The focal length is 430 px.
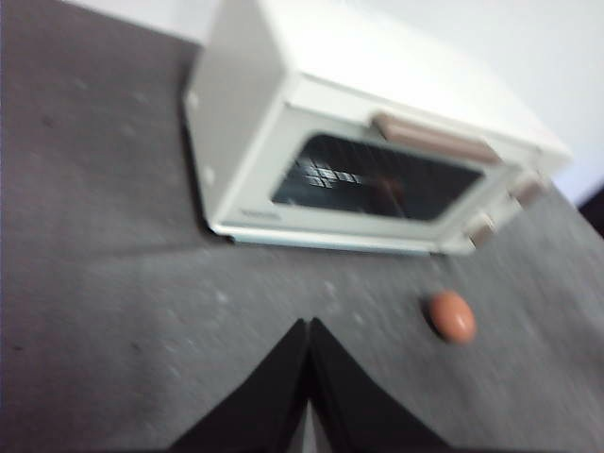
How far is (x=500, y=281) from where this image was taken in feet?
2.067

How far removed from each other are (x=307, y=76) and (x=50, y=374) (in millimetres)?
260

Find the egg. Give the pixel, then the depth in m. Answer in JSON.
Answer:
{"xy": [451, 316], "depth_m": 0.478}

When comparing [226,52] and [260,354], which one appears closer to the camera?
[260,354]

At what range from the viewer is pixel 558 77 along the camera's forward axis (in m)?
1.002

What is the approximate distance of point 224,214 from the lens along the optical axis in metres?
0.382

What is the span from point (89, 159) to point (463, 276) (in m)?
0.481

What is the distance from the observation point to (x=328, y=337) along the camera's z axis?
103 millimetres

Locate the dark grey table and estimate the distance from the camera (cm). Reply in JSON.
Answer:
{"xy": [113, 312], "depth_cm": 32.9}

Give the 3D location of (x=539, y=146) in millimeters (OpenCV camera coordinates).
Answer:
(231, -81, 434)

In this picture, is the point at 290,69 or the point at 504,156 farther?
the point at 504,156

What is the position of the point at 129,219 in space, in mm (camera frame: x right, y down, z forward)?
(-165, -7, 394)

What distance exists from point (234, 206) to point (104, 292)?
12.4cm

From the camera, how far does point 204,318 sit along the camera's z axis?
0.362 m

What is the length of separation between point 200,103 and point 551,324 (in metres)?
0.560

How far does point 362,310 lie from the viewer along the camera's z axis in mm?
457

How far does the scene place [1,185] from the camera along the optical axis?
35.6cm

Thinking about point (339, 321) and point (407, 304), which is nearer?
point (339, 321)

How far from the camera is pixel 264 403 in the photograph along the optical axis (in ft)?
0.257
